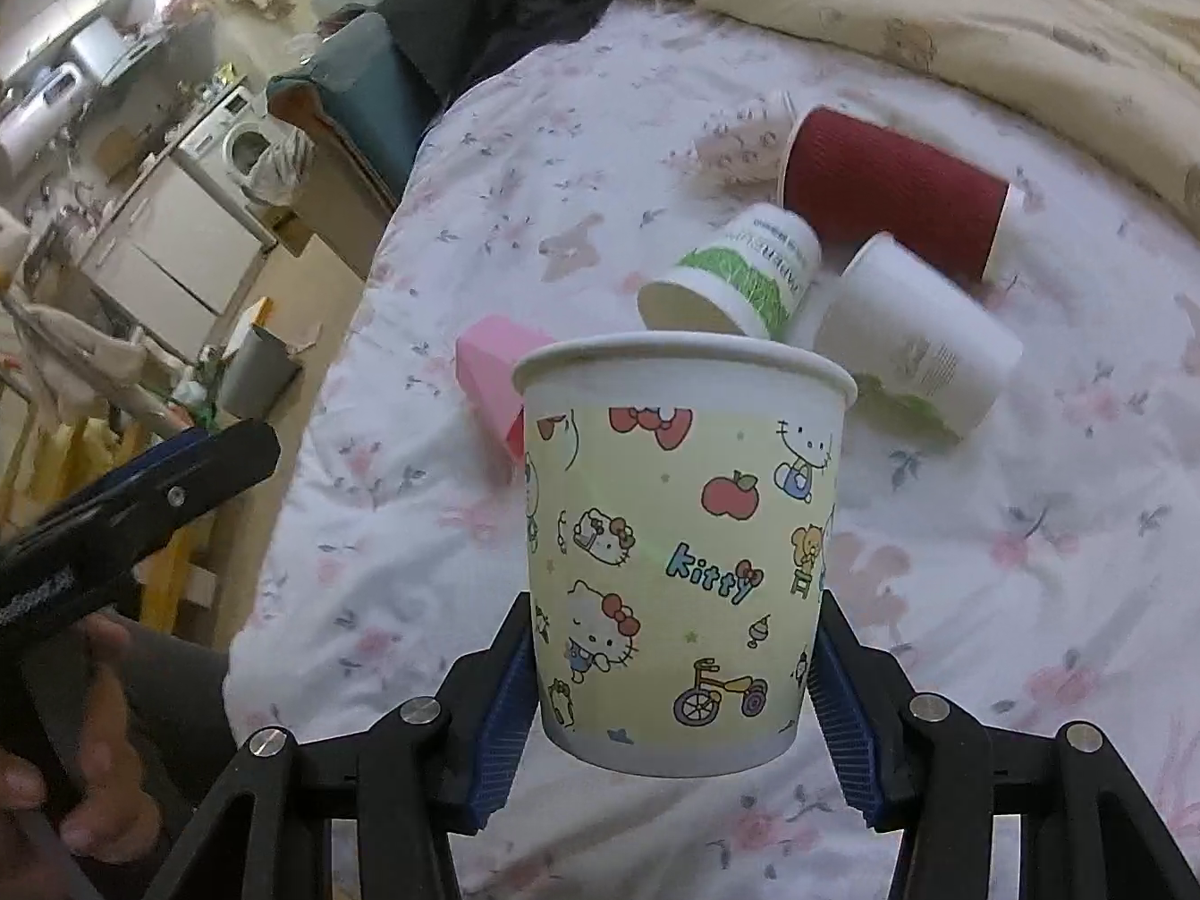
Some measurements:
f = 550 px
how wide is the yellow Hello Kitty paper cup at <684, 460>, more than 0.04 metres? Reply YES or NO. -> YES
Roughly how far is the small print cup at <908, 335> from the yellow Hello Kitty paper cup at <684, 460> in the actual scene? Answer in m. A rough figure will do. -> 0.16 metres
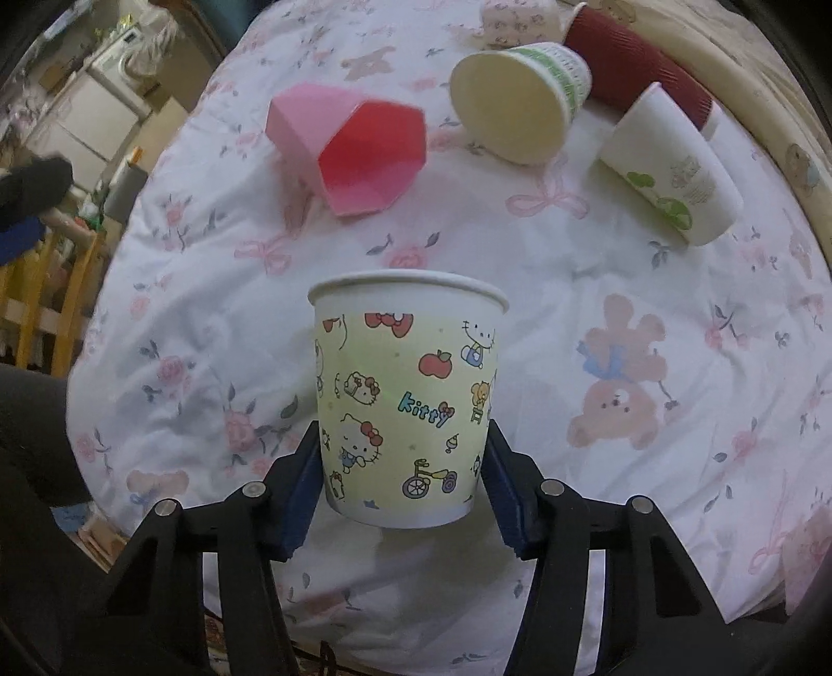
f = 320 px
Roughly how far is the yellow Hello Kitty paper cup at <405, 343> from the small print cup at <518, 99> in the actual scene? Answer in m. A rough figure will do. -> 0.14 metres
